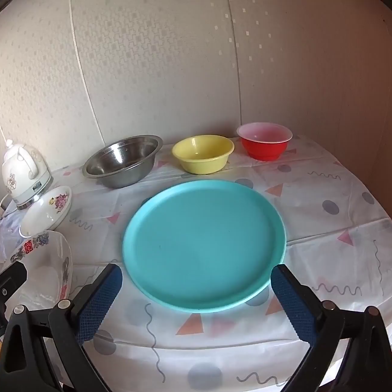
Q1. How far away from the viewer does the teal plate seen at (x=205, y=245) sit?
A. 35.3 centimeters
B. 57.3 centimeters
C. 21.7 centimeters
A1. C

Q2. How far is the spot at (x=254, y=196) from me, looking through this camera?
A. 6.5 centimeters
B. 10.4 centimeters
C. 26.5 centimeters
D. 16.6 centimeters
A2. C

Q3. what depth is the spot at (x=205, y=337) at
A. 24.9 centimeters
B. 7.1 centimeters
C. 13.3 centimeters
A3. C

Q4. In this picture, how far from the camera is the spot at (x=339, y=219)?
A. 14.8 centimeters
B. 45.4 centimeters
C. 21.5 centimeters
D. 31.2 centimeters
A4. C

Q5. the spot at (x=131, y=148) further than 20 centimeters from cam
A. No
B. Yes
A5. B

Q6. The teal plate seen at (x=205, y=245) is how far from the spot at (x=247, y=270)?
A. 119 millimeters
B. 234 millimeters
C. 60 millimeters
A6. C

